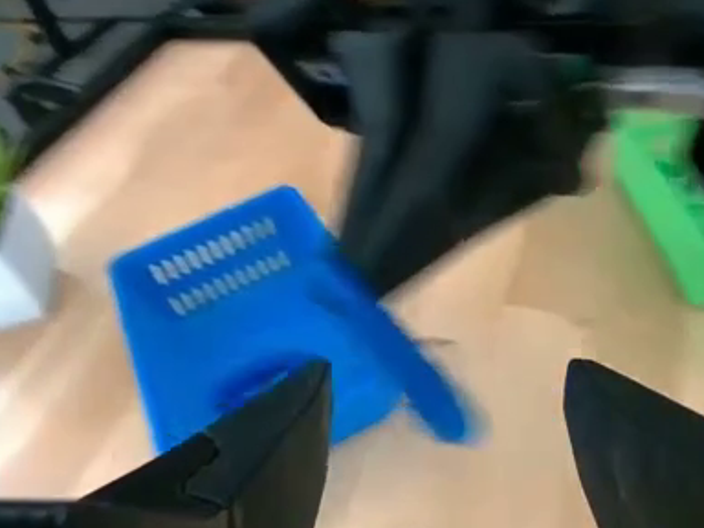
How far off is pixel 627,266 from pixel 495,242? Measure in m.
0.083

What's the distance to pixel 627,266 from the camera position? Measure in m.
0.354

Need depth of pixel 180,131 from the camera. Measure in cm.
57.5

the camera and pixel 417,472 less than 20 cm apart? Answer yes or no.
No

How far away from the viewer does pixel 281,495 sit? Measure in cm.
7.6

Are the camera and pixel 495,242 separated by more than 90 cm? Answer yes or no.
No

